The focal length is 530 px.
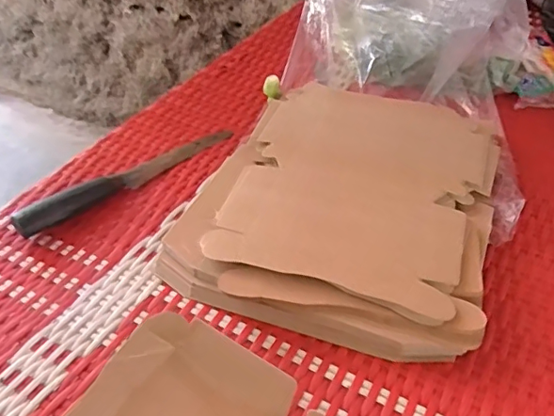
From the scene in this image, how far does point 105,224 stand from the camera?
48.4cm

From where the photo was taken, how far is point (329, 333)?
402mm

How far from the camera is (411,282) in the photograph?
405mm

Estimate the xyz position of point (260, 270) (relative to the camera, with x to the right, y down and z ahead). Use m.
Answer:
(-0.013, 0.049, 0.417)

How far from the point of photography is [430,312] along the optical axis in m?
0.389

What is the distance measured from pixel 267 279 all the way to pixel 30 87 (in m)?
2.002

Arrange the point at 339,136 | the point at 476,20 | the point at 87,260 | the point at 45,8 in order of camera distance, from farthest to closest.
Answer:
the point at 45,8 → the point at 476,20 → the point at 339,136 → the point at 87,260

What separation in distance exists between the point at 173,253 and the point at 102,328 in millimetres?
81

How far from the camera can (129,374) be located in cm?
33.9

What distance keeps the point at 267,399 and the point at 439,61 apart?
0.494 m

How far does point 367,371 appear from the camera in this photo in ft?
1.266

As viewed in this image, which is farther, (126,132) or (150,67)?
(150,67)

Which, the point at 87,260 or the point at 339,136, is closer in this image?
the point at 87,260

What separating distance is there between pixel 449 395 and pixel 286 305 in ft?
0.429

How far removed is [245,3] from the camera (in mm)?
1446

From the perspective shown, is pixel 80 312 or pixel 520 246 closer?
pixel 80 312

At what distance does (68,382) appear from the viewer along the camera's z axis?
0.369 metres

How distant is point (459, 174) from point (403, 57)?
9.60 inches

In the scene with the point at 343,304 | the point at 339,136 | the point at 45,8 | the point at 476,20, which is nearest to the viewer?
the point at 343,304

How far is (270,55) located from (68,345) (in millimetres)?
531

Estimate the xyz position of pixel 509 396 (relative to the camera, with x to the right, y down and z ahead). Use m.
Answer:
(0.162, 0.131, 0.370)

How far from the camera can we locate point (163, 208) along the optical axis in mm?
515

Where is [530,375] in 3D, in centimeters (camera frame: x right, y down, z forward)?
(18.3, 12.0, 38.2)
